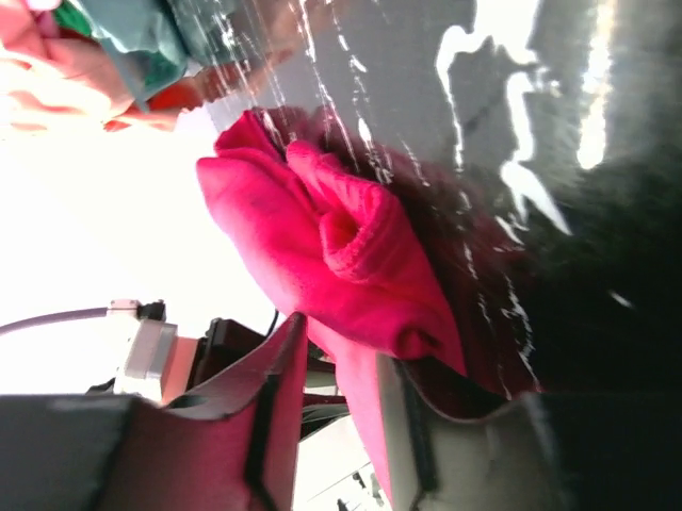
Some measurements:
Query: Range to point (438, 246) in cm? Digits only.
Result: 10.2
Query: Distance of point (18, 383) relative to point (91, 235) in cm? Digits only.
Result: 31.4
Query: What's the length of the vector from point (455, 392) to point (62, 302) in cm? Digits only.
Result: 93.8
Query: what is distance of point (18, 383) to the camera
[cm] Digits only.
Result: 77.9
